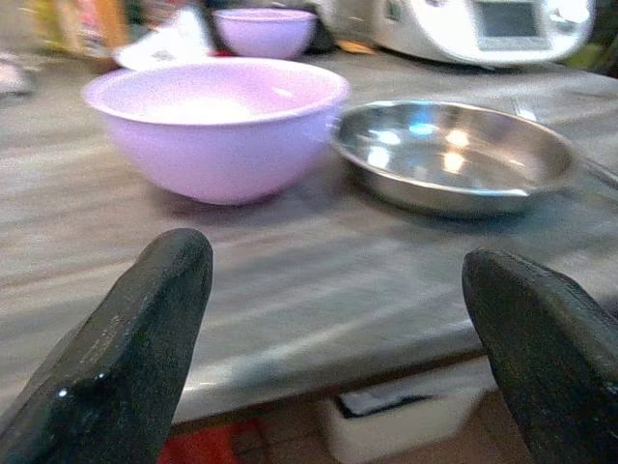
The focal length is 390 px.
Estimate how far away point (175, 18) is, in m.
0.53
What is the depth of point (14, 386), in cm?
13.7
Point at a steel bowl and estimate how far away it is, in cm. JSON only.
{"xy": [442, 159], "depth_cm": 28.3}
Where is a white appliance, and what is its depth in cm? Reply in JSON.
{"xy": [486, 33], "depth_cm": 53.7}
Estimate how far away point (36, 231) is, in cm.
21.0
